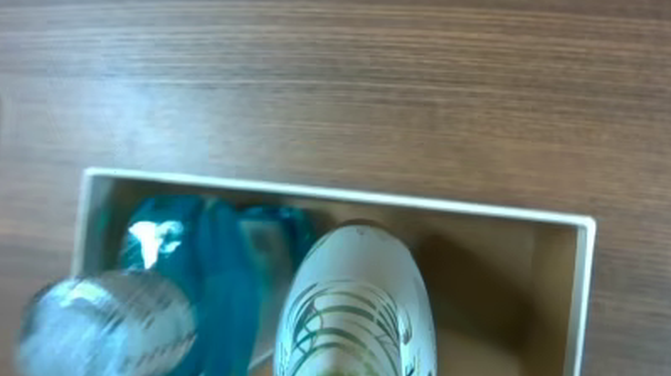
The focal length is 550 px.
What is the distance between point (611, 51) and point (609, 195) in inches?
2.90

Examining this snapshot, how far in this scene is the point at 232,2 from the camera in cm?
31.6

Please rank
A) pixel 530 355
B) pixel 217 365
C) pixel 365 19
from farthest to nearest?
pixel 365 19, pixel 530 355, pixel 217 365

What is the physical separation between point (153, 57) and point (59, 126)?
7.1cm

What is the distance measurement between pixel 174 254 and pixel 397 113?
165 millimetres

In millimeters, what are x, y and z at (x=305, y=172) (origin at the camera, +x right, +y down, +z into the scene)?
(-16, -8, 301)

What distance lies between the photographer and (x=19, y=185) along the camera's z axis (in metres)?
0.34

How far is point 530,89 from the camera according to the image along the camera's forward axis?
0.922 ft

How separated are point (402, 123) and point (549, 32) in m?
0.09

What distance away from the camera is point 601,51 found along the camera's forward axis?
10.84 inches

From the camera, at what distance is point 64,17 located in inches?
13.25

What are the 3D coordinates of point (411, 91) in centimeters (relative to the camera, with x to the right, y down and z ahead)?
(4.1, -5.1, 29.3)

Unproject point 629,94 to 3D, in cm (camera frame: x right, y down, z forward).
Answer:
(14.9, -4.7, 27.1)

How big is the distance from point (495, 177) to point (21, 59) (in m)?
0.29

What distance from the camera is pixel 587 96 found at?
0.903 feet

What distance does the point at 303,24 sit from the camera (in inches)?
12.10

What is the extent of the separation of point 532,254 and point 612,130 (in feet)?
0.25

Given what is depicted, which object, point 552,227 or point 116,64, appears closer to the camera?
point 552,227

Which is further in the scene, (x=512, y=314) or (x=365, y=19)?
(x=365, y=19)

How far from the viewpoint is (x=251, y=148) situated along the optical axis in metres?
0.31

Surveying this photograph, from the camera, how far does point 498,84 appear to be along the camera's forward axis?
0.28 m

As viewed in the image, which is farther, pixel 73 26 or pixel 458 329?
pixel 73 26

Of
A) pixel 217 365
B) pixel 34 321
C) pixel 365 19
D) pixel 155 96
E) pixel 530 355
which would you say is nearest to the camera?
pixel 34 321
